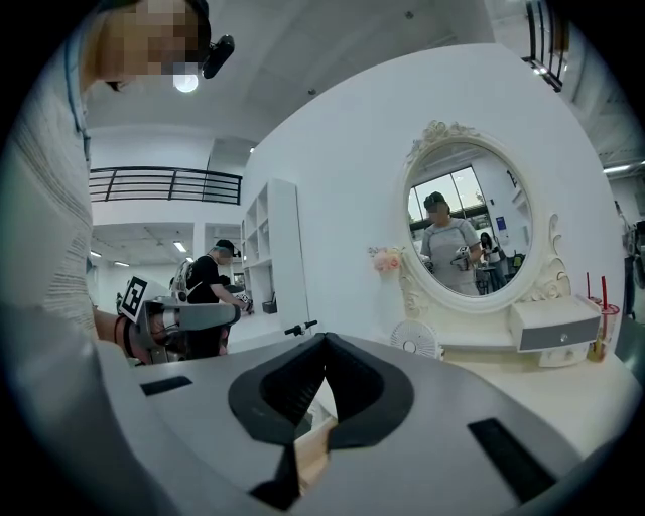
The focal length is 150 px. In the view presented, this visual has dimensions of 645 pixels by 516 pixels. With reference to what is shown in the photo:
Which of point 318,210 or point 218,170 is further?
point 218,170

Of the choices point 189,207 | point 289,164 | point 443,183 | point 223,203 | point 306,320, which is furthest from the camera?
point 223,203

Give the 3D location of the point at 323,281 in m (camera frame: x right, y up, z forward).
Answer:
(-0.012, -0.153, 1.008)

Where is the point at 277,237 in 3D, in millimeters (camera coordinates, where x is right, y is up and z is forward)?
(-346, 158, 1084)

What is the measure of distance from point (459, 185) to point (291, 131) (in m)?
1.673

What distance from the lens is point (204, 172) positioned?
2848mm

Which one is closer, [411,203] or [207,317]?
[207,317]

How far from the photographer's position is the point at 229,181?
311.9 cm

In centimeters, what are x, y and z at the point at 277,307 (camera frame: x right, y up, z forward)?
(-33.1, -34.5, 101.7)

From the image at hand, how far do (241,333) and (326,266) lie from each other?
78.0cm

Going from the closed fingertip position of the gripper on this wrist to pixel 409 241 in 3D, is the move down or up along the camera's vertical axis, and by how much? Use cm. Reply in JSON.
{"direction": "up", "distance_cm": 12.1}

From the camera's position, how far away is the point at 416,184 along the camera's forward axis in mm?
533

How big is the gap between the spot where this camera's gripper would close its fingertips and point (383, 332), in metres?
0.537

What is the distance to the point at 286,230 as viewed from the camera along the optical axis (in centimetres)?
113.5

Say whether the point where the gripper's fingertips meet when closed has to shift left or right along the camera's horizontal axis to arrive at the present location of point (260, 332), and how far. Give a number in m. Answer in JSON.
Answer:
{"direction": "left", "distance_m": 0.443}

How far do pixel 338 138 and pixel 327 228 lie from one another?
0.606 m

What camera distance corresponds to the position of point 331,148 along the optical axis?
901mm

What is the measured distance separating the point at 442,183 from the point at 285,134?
5.807ft

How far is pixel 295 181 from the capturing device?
1255mm

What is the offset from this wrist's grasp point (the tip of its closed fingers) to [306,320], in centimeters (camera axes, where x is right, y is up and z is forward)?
(-13.2, -42.9, 102.2)

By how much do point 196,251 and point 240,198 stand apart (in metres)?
1.547

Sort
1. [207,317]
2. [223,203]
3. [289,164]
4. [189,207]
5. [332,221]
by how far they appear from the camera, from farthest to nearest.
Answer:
1. [223,203]
2. [189,207]
3. [289,164]
4. [332,221]
5. [207,317]

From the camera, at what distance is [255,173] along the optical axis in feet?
7.412

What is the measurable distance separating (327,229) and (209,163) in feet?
14.068

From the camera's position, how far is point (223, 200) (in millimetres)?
3017

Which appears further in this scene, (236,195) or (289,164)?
(236,195)

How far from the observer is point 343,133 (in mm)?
807
